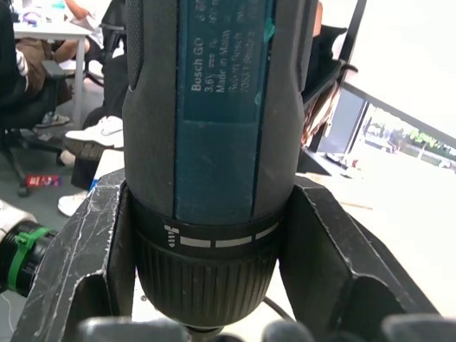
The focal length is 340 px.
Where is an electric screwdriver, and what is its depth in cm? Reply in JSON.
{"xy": [222, 5], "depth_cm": 5.6}
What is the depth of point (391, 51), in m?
1.094
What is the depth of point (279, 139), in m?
0.063
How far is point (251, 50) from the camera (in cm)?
5.8
